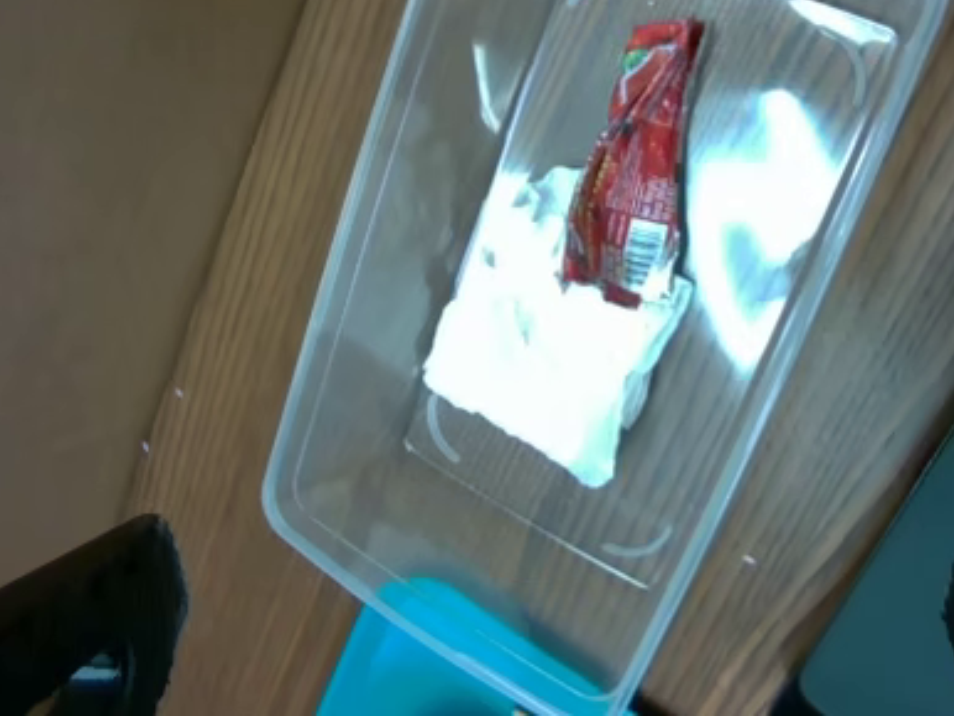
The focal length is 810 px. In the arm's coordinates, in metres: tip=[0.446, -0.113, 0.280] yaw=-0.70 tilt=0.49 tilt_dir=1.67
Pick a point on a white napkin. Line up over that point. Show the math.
White napkin: at (544, 354)
Where the gripper would land: (796, 291)
Offset right in the picture ≈ -0.120 m
Offset up in the picture ≈ -0.036 m
Picture right, in the arm's axes = (cos(yaw), sin(yaw)) = (cos(-0.70), sin(-0.70)) = (0.765, -0.644)
Picture up, in the arm's axes = (-sin(yaw), cos(yaw)) = (0.644, 0.765)
Move = offset right · picture right + offset up · picture up = -0.120 · (0.765, -0.644) + (-0.036) · (0.644, 0.765) = (-0.115, 0.050) m
Target = tip + move = (0.446, -0.113) + (-0.115, 0.050) = (0.331, -0.063) m
Distance to move = √((-0.115)² + 0.050²) = 0.125 m
Lined up to begin with (within 0.02 m)? 0.125 ≥ 0.02, so no
